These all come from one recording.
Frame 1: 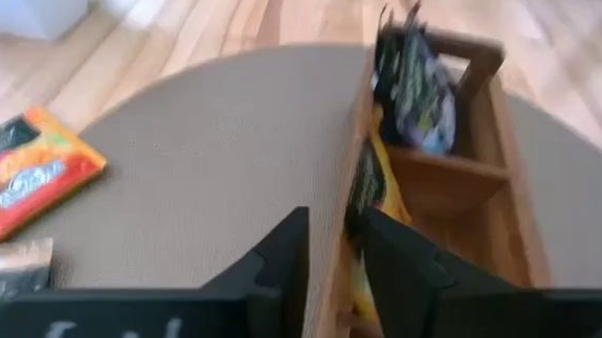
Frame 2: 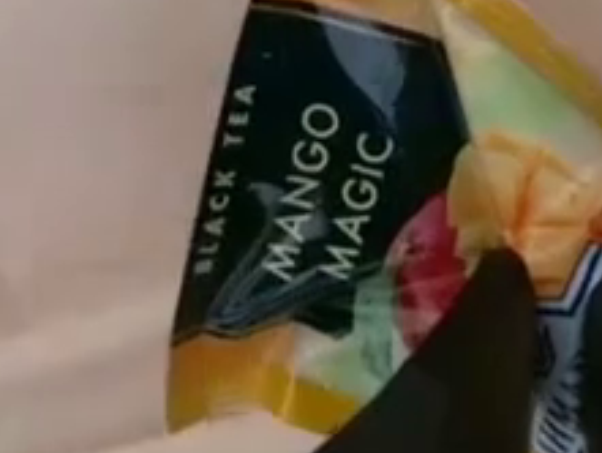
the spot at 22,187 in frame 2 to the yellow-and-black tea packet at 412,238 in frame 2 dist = 7 cm.
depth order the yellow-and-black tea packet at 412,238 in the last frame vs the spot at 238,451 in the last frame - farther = The spot at 238,451 in the last frame.
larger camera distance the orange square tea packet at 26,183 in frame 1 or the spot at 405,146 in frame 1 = The orange square tea packet at 26,183 in frame 1.
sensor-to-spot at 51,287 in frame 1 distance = 15 cm.
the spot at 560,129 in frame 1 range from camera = 24 cm.
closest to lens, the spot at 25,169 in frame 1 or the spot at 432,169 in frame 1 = The spot at 432,169 in frame 1.
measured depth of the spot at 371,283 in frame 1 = 10 cm.
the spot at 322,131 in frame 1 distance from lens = 22 cm.
